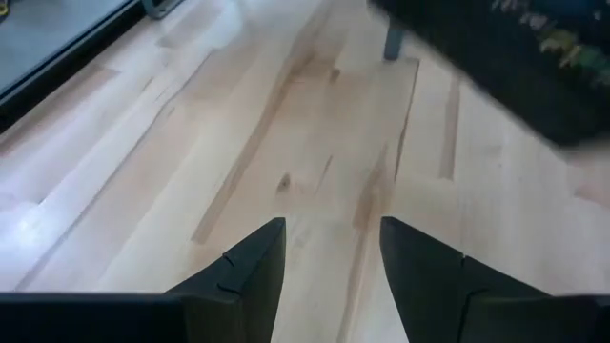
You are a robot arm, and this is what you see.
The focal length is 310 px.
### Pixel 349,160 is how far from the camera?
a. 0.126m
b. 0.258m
b. 0.258m

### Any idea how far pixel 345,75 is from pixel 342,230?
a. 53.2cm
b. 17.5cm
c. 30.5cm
b. 17.5cm

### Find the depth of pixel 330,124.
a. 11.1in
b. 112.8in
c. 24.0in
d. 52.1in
a. 11.1in

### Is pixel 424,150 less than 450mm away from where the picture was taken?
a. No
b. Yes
b. Yes

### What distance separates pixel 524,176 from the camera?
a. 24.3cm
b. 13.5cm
a. 24.3cm

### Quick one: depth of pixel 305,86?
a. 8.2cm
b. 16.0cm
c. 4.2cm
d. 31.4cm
d. 31.4cm

